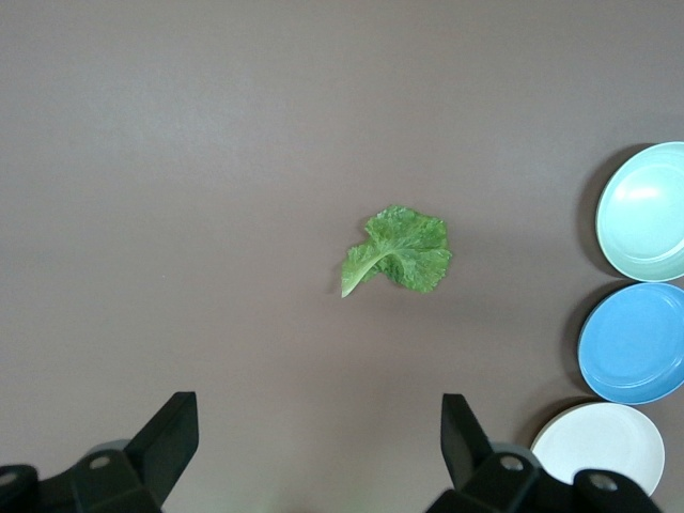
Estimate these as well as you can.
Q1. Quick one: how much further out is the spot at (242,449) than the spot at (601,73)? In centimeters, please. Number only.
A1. 9

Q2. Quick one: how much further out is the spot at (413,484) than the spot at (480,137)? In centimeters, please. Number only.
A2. 11

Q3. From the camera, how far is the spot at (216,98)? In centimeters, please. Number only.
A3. 55

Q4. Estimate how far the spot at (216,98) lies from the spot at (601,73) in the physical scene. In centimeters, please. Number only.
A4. 53

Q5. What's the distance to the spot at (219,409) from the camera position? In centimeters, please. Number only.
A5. 64

